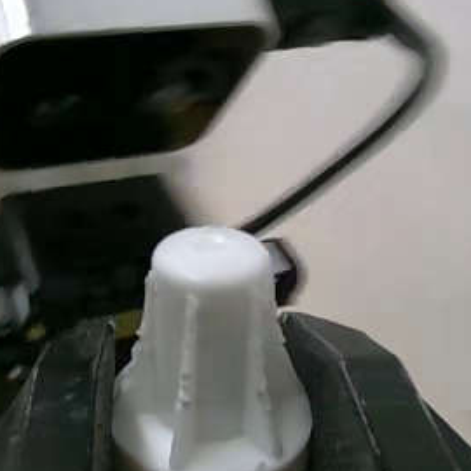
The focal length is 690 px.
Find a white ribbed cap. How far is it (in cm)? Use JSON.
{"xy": [210, 417], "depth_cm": 7.8}
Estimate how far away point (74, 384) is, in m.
0.08
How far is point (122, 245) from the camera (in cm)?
13.9
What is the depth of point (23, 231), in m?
0.14
